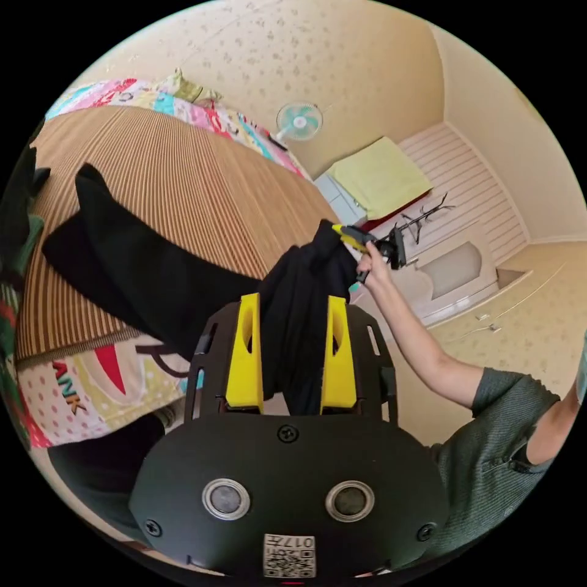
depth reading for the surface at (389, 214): 1860 mm
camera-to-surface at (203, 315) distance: 217 mm
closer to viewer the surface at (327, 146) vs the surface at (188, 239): the surface at (188, 239)
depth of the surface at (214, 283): 252 mm
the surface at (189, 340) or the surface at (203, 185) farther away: the surface at (203, 185)
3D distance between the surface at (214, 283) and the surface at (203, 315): 59 mm
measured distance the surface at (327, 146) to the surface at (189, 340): 2505 mm
